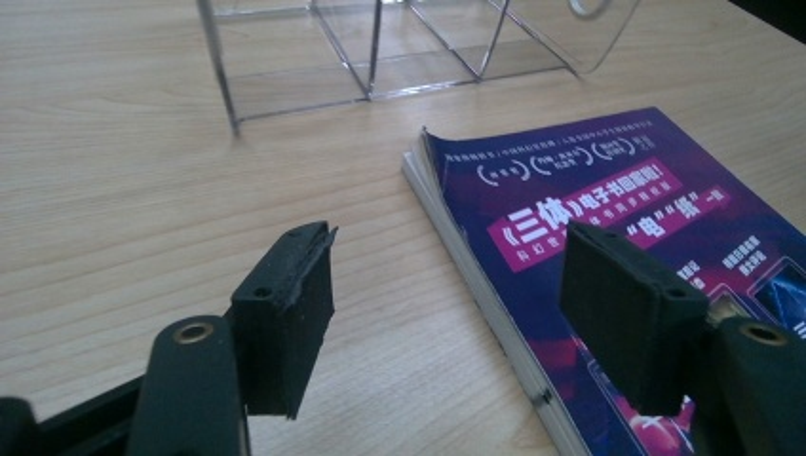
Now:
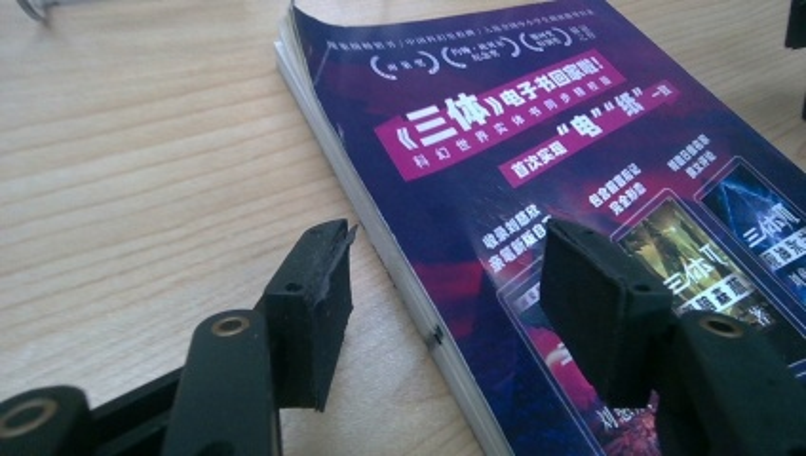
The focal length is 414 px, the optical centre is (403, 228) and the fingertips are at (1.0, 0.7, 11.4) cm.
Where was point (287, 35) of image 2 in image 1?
[419, 151]
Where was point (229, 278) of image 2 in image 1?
[382, 341]
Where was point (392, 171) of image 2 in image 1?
[503, 264]
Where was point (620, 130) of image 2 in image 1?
[680, 231]
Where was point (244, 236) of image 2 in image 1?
[391, 308]
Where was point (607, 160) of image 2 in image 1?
[670, 257]
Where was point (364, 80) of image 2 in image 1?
[474, 186]
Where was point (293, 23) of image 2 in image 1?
[425, 144]
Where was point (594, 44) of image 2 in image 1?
[654, 153]
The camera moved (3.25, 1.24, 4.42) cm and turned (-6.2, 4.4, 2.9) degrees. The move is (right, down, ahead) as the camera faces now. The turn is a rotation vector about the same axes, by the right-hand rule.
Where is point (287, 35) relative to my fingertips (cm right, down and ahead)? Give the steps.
In image 1: (419, 151)
Lens distortion: small
Without the rotation = (419, 151) rotated by (6.2, -4.4, -2.9) degrees = (382, 104)
Parallax in x = 382 - 287 = 95 px
Pixels from centre = 382 - 403 = -21 px
Depth = (focal length * move right - pixels from centre * move ahead) / parallax = (414 * 3.25 - (-21) * 4.42) / 95 = (1345.5 - (-92.82)) / 95 = 1438.32 / 95 = 15.1 cm
Right of the camera = (x - centre x) * depth / focal length = (287 - 403) * 15.1 / 414 = -4.2 cm
Down from the camera = (y - centre y) * depth / focal length = (35 - 228) * 15.1 / 414 = -7.0 cm
Offset = (right, down, depth) - fingertips = (-4.2, -7.0, 15.1) - (1.0, 0.7, 11.4) = (-5.2, -7.7, 3.7) cm
Would the fingertips close on that exact spot? no
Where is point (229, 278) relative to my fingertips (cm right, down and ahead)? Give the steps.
In image 1: (382, 341)
Lens distortion: small
Without the rotation = (382, 341) rotated by (6.2, -4.4, -2.9) degrees = (355, 296)
Parallax in x = 355 - 229 = 126 px
Pixels from centre = 355 - 403 = -48 px
Depth = (focal length * move right - pixels from centre * move ahead) / parallax = (414 * 3.25 - (-48) * 4.42) / 126 = (1345.5 - (-212.16)) / 126 = 1557.66 / 126 = 12.4 cm
Right of the camera = (x - centre x) * depth / focal length = (229 - 403) * 12.4 / 414 = -5.2 cm
Down from the camera = (y - centre y) * depth / focal length = (278 - 228) * 12.4 / 414 = 1.5 cm
Offset = (right, down, depth) - fingertips = (-5.2, 1.5, 12.4) - (1.0, 0.7, 11.4) = (-6.2, 0.8, 1.0) cm
Would the fingertips close on that exact spot? no
